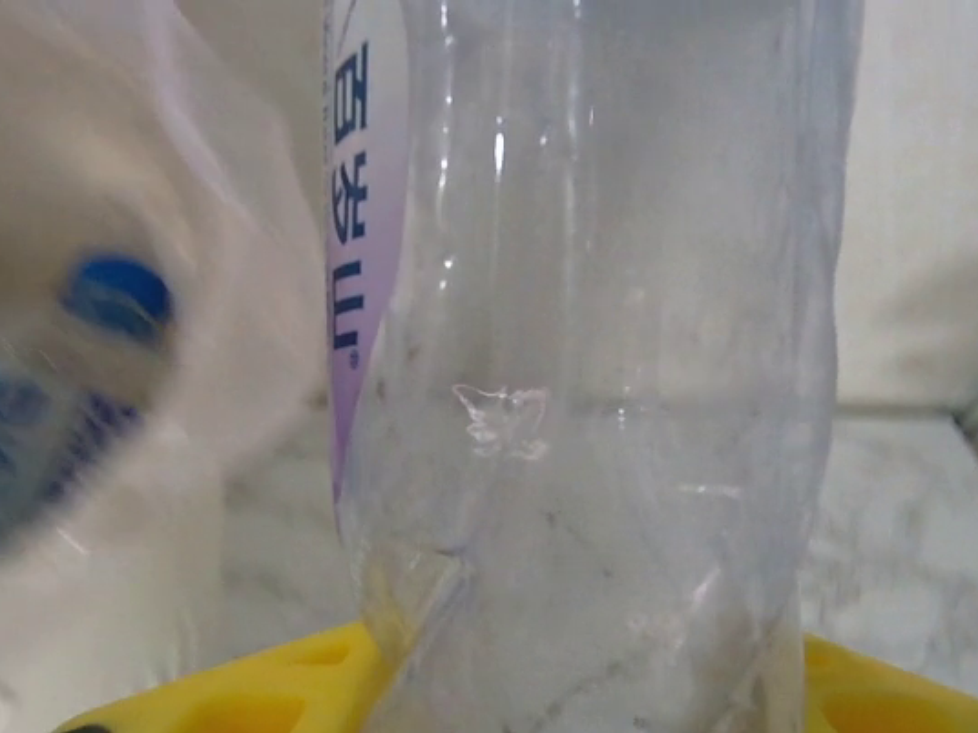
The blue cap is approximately 1.4 inches in width.
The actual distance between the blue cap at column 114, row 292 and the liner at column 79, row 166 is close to 1.8 inches.
